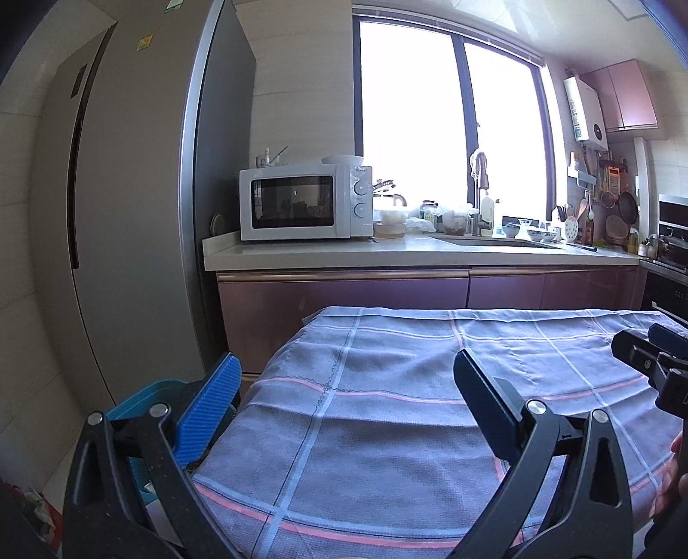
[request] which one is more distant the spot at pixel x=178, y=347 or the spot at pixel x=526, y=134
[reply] The spot at pixel x=526, y=134
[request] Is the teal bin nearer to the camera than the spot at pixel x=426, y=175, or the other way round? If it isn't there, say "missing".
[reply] The teal bin
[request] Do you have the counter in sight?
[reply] Yes
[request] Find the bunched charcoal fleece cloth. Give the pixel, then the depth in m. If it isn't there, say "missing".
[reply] missing
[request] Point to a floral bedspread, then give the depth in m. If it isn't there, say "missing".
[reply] missing
